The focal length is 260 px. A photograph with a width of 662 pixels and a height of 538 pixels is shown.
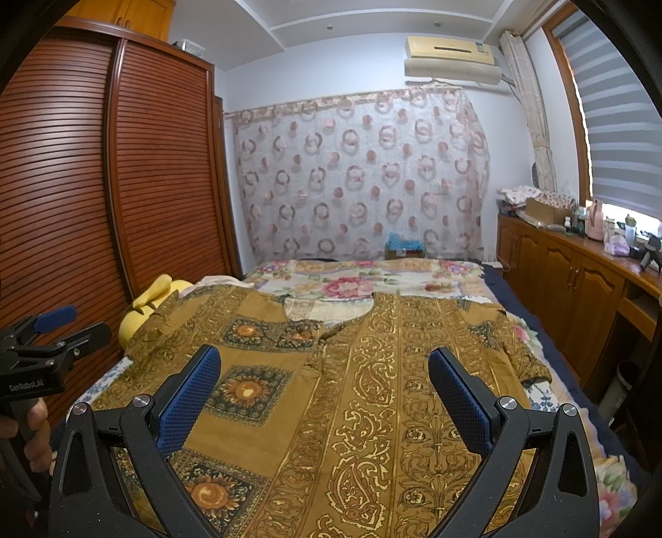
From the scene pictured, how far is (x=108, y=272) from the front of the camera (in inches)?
27.87

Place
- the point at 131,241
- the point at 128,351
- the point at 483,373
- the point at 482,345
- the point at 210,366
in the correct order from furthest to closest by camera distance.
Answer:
1. the point at 131,241
2. the point at 128,351
3. the point at 482,345
4. the point at 483,373
5. the point at 210,366

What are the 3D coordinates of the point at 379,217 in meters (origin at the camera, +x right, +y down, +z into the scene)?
(0.475, -0.484, 2.108)

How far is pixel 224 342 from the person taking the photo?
1.294ft

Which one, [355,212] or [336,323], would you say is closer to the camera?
[336,323]

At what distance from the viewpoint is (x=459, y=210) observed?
1.885 metres

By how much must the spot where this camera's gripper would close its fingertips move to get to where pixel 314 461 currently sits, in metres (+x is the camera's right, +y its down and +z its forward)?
(-0.010, 0.139, 0.062)

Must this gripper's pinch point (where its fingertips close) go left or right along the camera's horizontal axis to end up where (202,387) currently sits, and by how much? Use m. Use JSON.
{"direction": "left", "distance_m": 0.050}

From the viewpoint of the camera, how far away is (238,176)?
7.316ft

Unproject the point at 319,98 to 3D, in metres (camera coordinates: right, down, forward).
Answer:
(-0.041, -1.527, 1.848)

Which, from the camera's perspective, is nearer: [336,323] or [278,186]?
[336,323]

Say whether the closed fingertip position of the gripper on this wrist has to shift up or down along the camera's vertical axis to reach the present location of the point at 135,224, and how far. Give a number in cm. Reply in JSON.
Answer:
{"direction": "up", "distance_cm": 23.4}

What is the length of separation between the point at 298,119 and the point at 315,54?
730 mm

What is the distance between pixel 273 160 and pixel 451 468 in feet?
7.782

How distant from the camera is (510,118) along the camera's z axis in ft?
4.847

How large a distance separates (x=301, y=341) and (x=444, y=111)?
2189 mm

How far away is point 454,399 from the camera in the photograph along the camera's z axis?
0.258 ft

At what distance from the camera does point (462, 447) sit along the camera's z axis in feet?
0.564

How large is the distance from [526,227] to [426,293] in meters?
1.073

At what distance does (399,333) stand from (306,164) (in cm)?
201.9

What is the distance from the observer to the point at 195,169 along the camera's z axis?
3.753 feet

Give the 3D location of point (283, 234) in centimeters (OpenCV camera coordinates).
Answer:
(-38.0, -37.0, 234.2)

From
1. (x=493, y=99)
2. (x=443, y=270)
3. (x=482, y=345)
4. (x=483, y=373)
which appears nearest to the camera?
(x=483, y=373)

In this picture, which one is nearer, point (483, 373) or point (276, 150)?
point (483, 373)

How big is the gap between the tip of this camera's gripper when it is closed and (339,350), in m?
0.236

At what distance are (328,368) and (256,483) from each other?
0.177m

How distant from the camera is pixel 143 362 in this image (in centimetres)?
31.6
